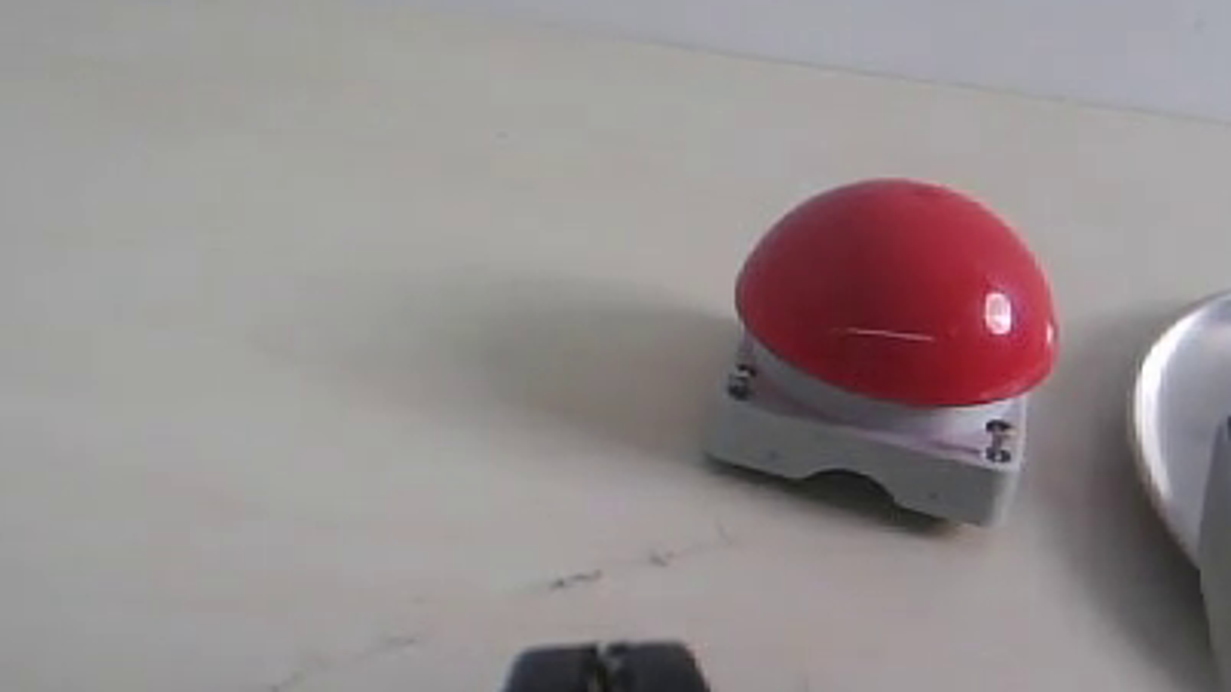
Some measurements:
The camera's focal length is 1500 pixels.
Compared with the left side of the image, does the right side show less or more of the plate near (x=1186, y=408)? more
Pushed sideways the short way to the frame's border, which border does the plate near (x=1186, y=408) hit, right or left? right
